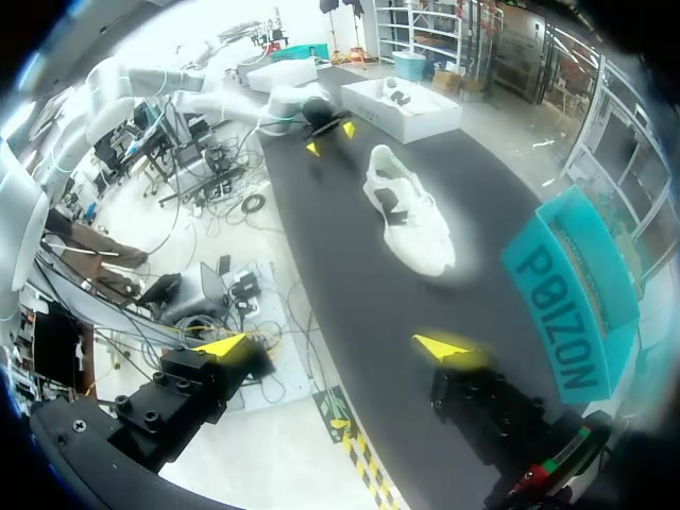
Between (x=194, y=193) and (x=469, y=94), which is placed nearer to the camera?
(x=194, y=193)

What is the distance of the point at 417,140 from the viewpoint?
2.004 feet

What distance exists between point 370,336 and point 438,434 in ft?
0.733

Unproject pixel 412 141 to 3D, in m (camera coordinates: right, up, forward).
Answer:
(0.252, 0.361, 0.610)

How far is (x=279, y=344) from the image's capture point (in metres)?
1.012

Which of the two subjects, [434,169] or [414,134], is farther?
[414,134]

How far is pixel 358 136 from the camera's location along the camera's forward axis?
65.1 cm

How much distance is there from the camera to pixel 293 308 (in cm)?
115.4

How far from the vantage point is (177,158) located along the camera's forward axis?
1575 mm

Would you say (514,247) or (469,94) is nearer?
(514,247)

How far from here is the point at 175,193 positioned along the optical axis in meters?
1.853

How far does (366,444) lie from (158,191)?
3.159 m

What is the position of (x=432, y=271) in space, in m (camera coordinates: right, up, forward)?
(0.171, -0.026, 0.355)

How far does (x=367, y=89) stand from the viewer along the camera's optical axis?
74.0 centimetres

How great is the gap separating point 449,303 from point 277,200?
18.18 inches

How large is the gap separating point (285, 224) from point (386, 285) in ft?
0.865

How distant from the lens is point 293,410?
911 millimetres
